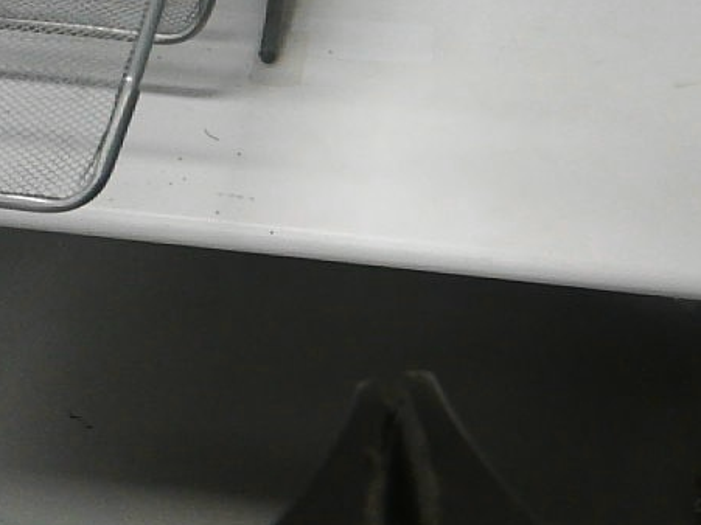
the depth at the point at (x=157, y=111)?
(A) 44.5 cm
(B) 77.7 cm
(A) 44.5 cm
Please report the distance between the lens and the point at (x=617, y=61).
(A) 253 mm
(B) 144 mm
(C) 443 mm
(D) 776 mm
(C) 443 mm
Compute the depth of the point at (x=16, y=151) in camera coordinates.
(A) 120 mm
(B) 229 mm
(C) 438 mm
(C) 438 mm
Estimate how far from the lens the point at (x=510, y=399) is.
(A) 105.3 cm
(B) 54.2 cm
(A) 105.3 cm
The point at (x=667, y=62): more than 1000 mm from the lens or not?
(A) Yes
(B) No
(B) No
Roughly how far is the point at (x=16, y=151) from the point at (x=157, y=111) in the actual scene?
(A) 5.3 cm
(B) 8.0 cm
(B) 8.0 cm
